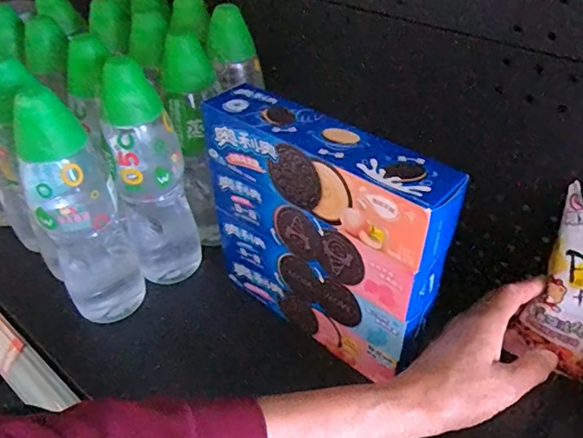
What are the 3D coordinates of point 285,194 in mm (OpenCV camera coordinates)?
(-5, -19, 383)

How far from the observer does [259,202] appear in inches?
16.55

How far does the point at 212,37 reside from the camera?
520 mm

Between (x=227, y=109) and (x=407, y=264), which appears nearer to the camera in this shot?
(x=407, y=264)

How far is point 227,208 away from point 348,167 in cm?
16.3

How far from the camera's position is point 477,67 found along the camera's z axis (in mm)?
413

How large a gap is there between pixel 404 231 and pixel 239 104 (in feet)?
0.57

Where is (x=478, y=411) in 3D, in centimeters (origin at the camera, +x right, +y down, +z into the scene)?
(12.8, 13.1, 33.6)

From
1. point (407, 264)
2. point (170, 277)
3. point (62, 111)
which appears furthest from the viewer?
point (170, 277)

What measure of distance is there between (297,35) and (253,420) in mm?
370

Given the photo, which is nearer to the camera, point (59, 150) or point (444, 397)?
point (444, 397)

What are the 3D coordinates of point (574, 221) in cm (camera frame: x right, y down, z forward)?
(22.1, 0.2, 38.5)

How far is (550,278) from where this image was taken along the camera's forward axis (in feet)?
1.31

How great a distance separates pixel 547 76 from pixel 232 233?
11.78 inches

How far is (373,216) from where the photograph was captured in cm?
32.7

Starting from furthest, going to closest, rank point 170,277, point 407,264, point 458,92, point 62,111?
point 170,277
point 458,92
point 62,111
point 407,264

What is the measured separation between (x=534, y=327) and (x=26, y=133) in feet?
1.45

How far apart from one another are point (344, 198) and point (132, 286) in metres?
0.29

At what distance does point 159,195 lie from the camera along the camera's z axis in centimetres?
47.1

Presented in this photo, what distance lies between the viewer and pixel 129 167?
43.4cm

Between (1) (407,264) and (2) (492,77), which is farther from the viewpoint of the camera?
(2) (492,77)

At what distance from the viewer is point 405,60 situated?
44.4 centimetres

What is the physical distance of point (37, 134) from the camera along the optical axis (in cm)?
38.0
